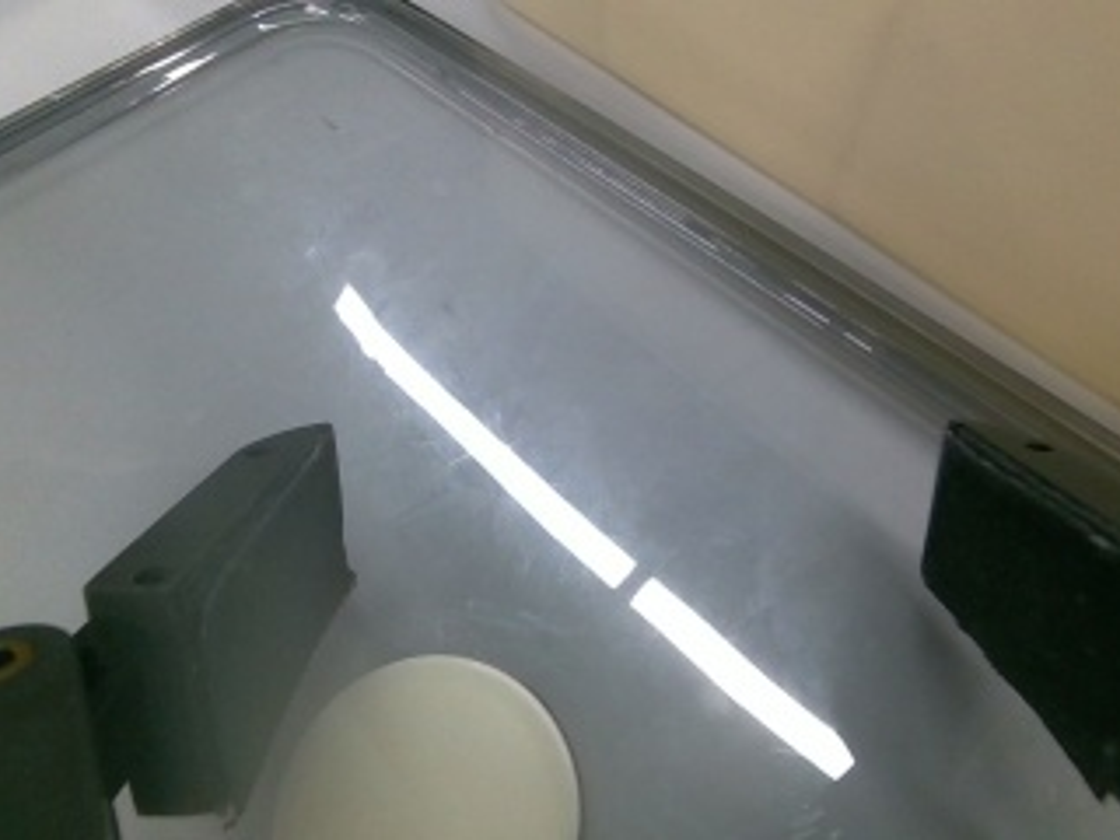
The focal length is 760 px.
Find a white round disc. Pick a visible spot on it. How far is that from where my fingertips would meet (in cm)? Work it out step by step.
Where the fingertips would meet: at (629, 463), depth: about 11.2 cm
White round disc: at (432, 757), depth: about 9.2 cm
Ahead = object depth - fingertip depth = 9.2 - 11.2 = -2.0 cm
Right of the fingertips: about -2.5 cm
Down from the fingertips: about 3.4 cm
Distance = sqrt(ahead^2 + right^2 + down^2) = sqrt((-2.0)^2 + (-2.5)^2 + 3.4^2) = 4.7 cm
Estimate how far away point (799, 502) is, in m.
0.11
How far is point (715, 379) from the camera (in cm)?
12.2
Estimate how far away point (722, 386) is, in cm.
12.1
